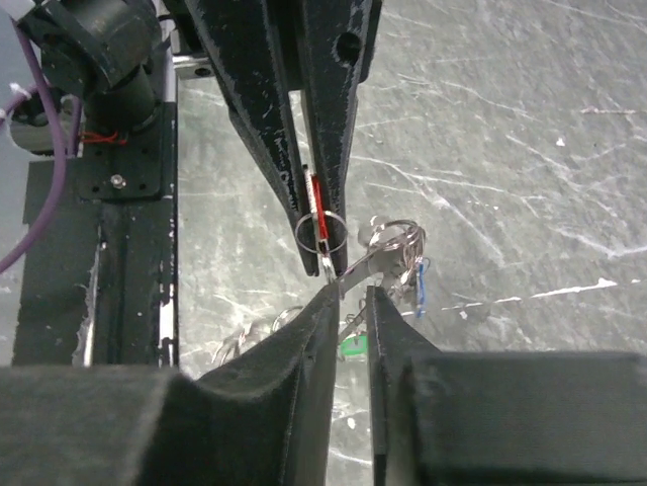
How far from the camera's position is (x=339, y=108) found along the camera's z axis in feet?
0.438

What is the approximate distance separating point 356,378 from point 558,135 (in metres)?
0.378

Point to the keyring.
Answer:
(393, 243)

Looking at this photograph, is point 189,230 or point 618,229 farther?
point 618,229

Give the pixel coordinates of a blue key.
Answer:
[421,286]

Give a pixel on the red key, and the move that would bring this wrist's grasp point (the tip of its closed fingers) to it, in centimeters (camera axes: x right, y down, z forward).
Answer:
[319,215], offset (-1.1, -2.7, -0.1)

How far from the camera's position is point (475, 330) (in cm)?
39.9

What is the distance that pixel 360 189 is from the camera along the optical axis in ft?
1.489

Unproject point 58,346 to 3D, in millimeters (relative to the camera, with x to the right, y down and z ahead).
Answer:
(-209, 82, 371)

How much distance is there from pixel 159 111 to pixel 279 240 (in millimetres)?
182

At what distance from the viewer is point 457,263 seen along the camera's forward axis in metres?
0.426

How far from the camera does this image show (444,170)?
0.470 m

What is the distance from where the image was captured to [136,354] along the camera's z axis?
14.79 inches

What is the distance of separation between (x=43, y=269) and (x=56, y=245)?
0.023 m

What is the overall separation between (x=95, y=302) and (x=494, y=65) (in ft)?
1.702

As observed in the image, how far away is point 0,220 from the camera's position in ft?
1.356

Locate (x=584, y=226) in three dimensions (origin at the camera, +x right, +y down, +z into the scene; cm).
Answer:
(28.8, -1.8, 45.3)

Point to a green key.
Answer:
(353, 348)

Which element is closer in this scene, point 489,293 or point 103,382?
point 103,382

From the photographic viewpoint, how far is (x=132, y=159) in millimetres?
440

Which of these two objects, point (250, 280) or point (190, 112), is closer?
point (250, 280)
